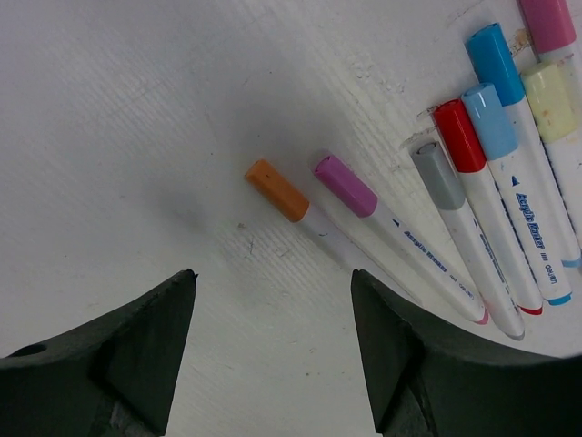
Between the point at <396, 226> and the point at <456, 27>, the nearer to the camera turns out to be the point at <456, 27>.
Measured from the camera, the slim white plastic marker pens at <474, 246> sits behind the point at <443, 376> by 10.4 cm.
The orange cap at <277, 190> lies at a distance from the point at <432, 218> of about 7.6 cm.
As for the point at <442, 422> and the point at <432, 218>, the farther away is the point at <432, 218>.
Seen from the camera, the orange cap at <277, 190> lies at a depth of 15.7 cm.
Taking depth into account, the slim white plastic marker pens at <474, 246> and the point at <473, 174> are 3.7 cm apart.
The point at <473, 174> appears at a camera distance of 15.4 cm.
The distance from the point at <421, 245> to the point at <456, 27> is 9.5 cm.
